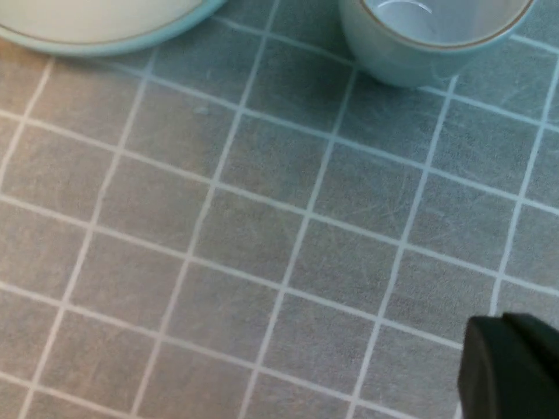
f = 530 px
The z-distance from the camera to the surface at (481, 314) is 250 mm.
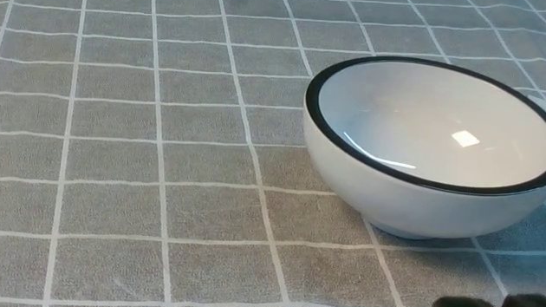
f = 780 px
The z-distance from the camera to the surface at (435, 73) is 392 mm.
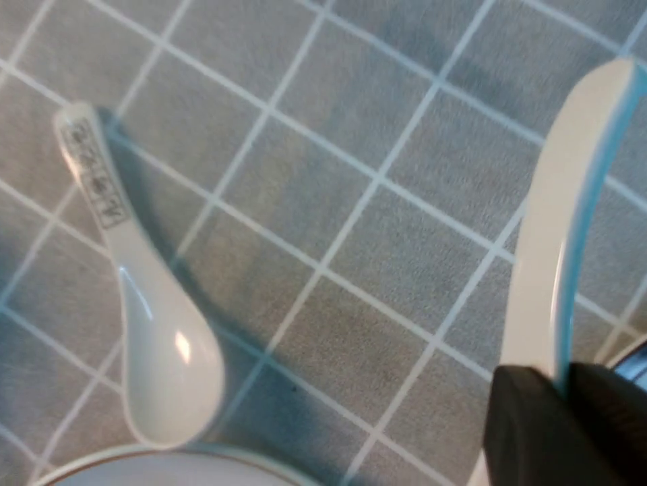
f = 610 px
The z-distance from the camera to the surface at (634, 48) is 206 mm.
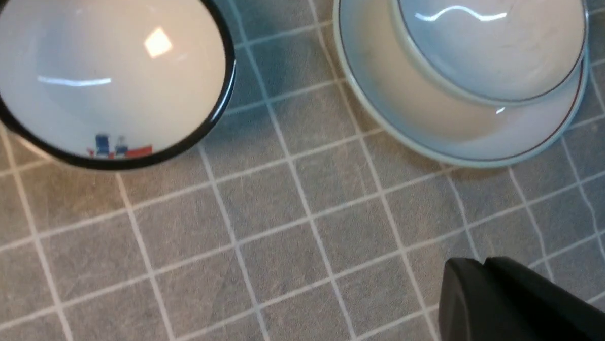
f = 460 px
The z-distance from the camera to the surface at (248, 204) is 268 mm.
